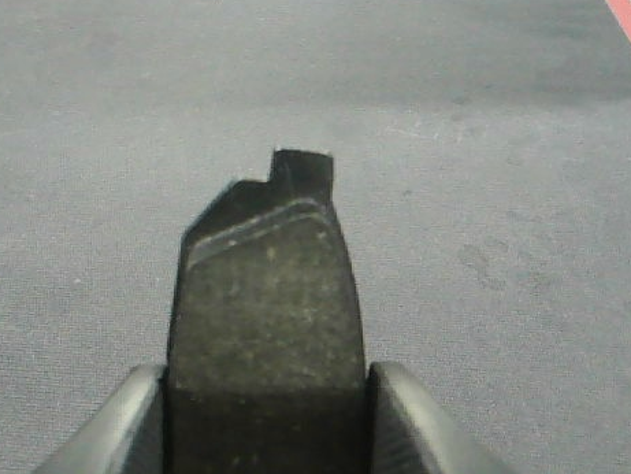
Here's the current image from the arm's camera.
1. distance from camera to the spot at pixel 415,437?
3.6 inches
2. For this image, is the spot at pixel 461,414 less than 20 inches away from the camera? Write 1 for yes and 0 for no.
1
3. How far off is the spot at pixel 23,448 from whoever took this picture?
14.1 inches
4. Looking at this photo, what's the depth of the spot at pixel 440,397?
15.2 inches
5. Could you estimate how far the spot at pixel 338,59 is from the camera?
27.6 inches
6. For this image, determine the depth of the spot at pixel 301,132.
23.5 inches
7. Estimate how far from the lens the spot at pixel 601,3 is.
31.3 inches
